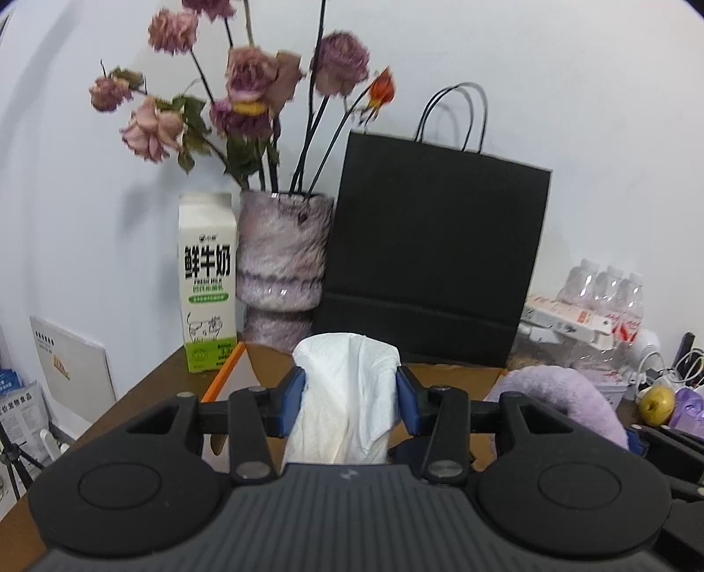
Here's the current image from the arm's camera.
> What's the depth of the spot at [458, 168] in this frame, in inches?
13.6
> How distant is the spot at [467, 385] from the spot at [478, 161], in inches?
10.7
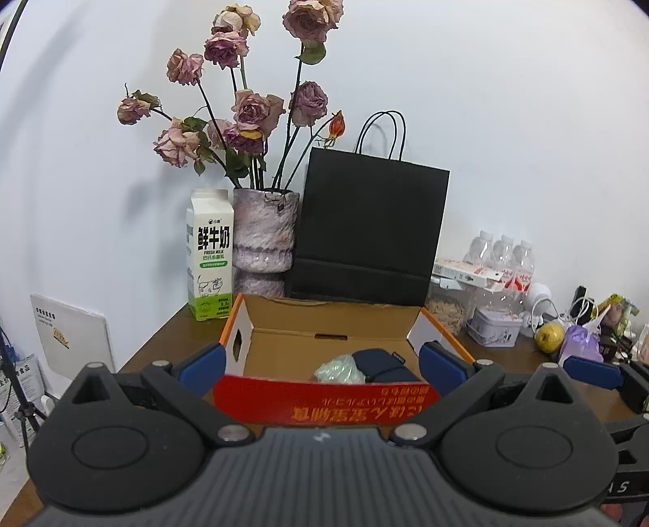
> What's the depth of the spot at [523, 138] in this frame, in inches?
21.9
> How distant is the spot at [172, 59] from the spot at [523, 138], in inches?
29.7
